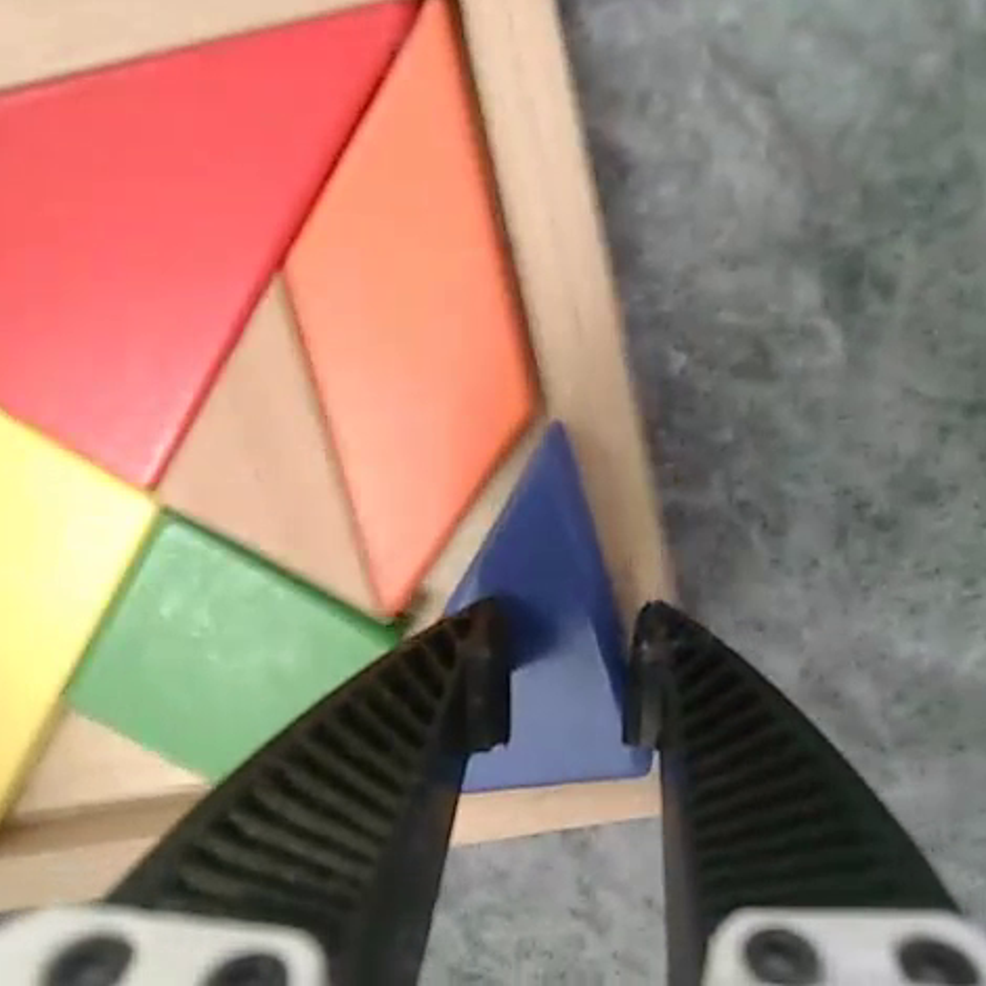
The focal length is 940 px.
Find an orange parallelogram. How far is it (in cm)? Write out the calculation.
Location: (405, 315)
Edge pixels: (300, 331), (512, 283)
Span in pixels = √((512 - 300)² + (331 - 283)²) = 217 px
Physical span ≈ 2.6 cm
Distance from the camera = focal length × physical span / span in pixels = 940 × 2.6 / 217 = 11.3 cm
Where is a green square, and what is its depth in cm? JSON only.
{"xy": [227, 651], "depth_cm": 12.8}
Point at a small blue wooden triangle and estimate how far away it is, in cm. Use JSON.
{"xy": [550, 542], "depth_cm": 11.8}
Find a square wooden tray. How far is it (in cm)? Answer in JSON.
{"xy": [567, 294], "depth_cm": 11.3}
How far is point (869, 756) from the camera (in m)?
0.139
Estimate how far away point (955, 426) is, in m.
0.123
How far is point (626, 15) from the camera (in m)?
0.108
